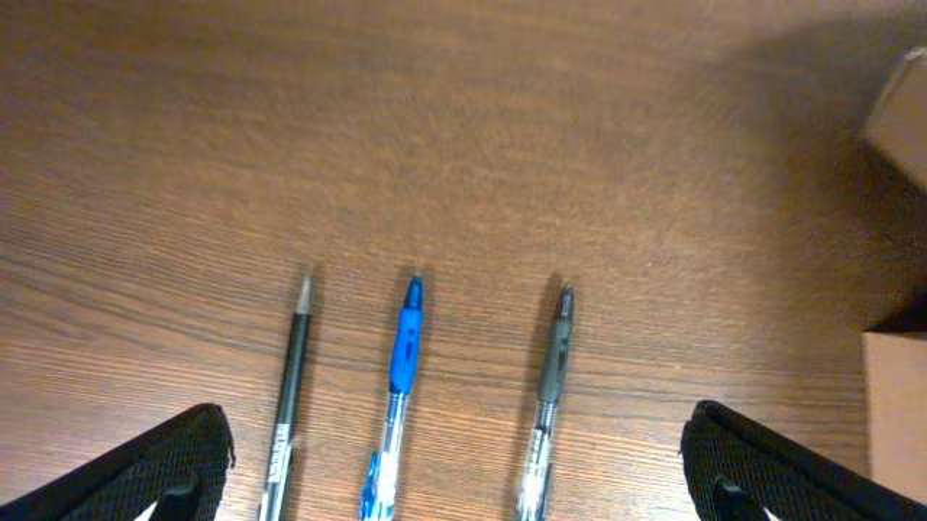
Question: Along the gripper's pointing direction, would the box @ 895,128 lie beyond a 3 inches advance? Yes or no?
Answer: Yes.

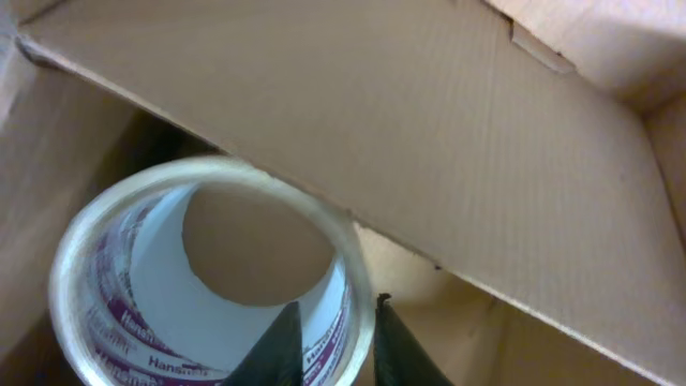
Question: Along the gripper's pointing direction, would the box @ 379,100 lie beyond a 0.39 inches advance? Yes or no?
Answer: Yes.

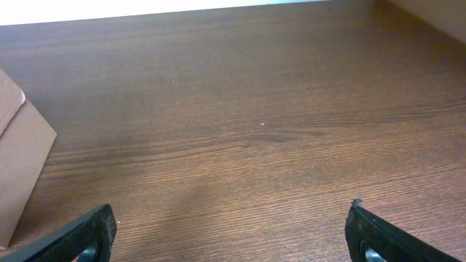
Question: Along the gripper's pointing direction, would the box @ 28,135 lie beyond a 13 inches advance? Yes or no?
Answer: No.

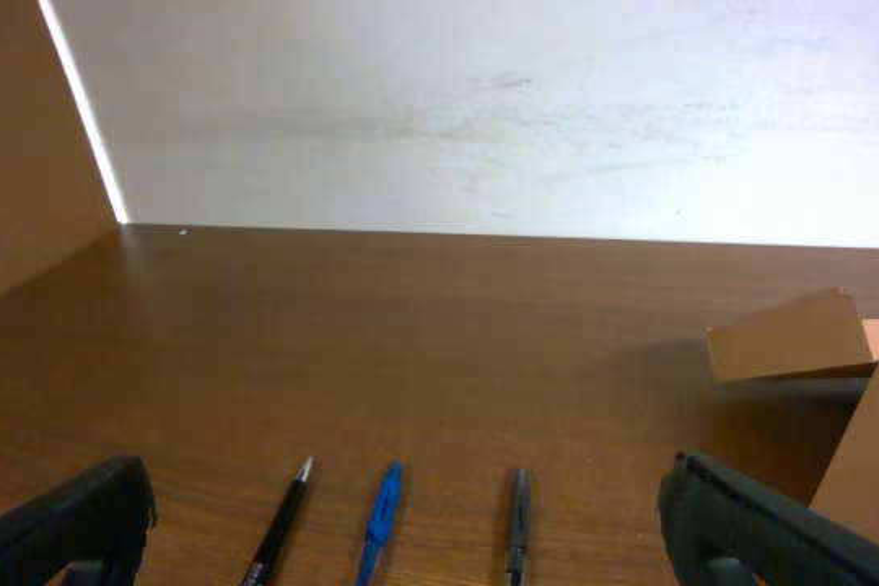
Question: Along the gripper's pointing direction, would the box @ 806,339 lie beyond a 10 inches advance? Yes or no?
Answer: No.

